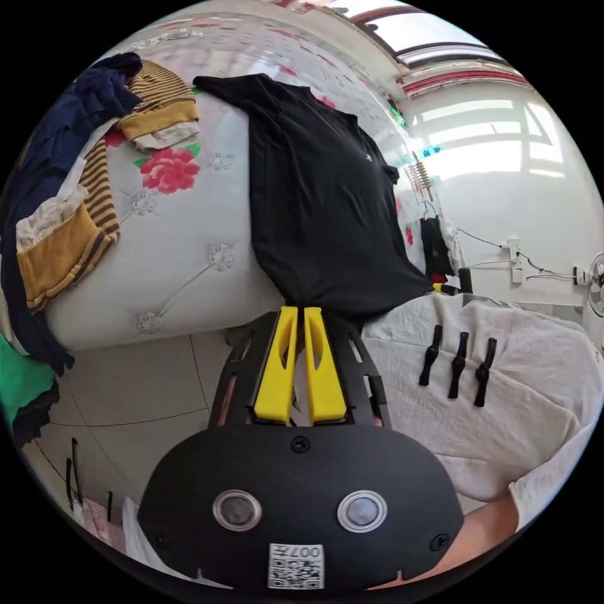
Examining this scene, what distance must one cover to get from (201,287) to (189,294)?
1.6cm

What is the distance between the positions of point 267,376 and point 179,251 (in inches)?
7.62

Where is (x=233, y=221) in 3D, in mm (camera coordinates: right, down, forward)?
(-96, -117, 216)

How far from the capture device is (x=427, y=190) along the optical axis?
992 mm

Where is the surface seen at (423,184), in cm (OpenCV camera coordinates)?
(91.9, -94.7, 97.8)

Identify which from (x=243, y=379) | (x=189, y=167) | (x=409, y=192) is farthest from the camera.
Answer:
(x=409, y=192)

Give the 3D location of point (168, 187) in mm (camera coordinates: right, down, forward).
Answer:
(-174, -154, 156)

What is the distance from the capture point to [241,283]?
22.9 cm

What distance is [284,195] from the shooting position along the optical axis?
0.26m

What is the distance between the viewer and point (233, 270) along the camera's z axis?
8.65 inches

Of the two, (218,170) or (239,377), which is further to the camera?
(218,170)

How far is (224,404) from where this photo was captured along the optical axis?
62 mm

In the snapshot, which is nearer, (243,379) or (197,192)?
(243,379)

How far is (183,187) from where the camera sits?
0.550ft

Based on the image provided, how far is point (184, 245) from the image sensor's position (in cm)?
17.9

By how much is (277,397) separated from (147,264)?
209 mm

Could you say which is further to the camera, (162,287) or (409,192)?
(409,192)

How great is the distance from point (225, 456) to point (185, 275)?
0.671ft

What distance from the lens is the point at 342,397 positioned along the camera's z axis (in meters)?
0.07

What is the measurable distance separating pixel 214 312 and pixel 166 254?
97 mm

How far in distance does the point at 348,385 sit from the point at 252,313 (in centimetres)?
21.1

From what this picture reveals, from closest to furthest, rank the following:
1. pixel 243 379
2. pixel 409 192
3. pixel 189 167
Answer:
1. pixel 243 379
2. pixel 189 167
3. pixel 409 192

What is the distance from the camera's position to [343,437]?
48 mm
